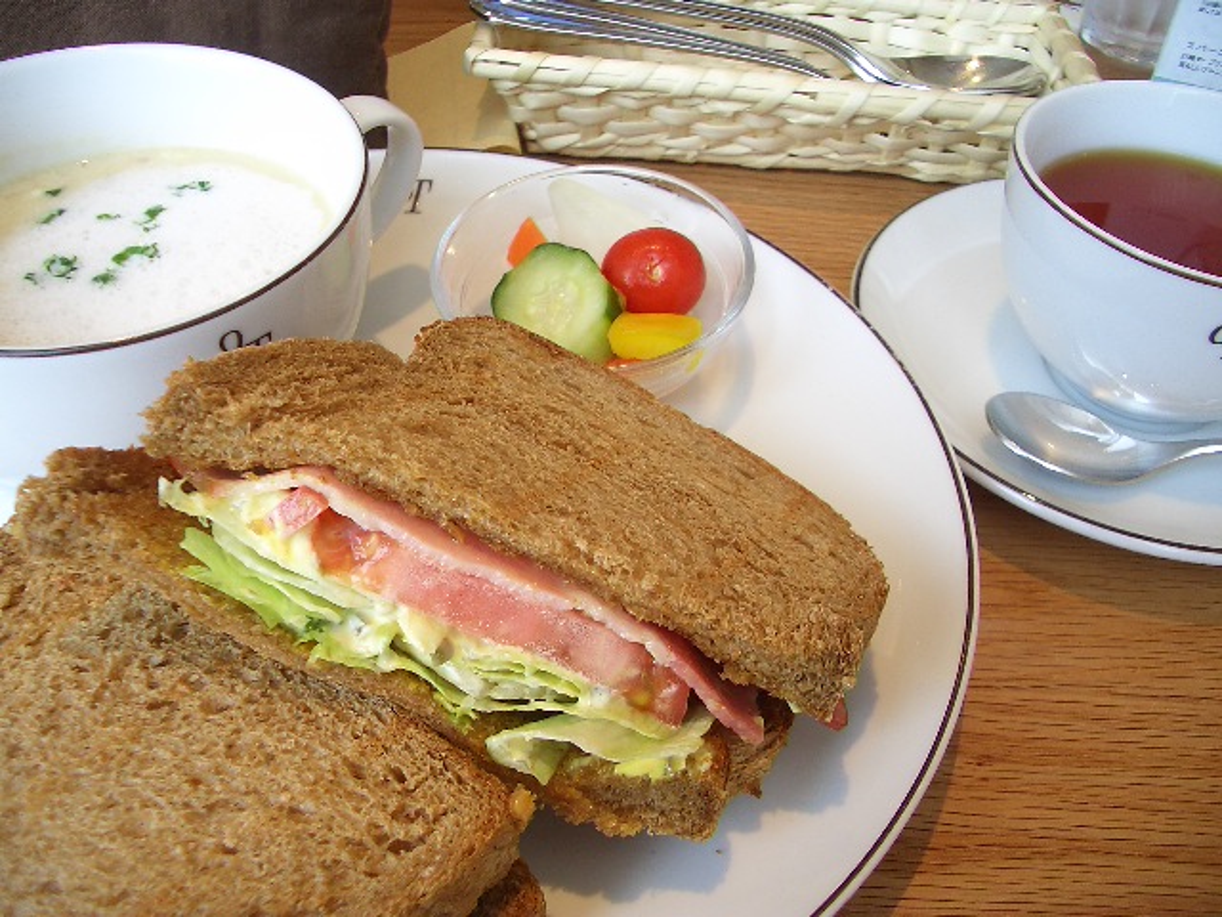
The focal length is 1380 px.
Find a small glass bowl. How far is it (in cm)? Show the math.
Location: (640, 193)
Edges: (442, 235), (751, 274)
Size in pixels = sqrt((751 - 442)^2 + (274 - 235)^2) = 311 px
Real size ≈ 7.5 cm
Depth = focal length * real size / size in pixels = 1380 * 7.5 / 311 = 33.3 cm
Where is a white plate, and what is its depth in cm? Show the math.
Location: (875, 484)
Edges: (543, 163), (846, 896)
Size in pixels = sqrt((846 - 543)^2 + (896 - 163)^2) = 793 px
Real size ≈ 14.8 cm
Depth = focal length * real size / size in pixels = 1380 * 14.8 / 793 = 25.8 cm
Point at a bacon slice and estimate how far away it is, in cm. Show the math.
Location: (505, 598)
Edges: (195, 472), (762, 725)
Size in pixels = sqrt((762 - 195)^2 + (725 - 472)^2) = 621 px
Real size ≈ 10.4 cm
Depth = focal length * real size / size in pixels = 1380 * 10.4 / 621 = 23.1 cm
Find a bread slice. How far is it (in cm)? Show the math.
Location: (155, 558)
Edges: (23, 490), (716, 816)
Size in pixels = sqrt((716 - 23)^2 + (816 - 490)^2) = 766 px
Real size ≈ 13.2 cm
Depth = focal length * real size / size in pixels = 1380 * 13.2 / 766 = 23.8 cm
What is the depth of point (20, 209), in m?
0.276
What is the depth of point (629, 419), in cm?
25.9
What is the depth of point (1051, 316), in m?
0.291
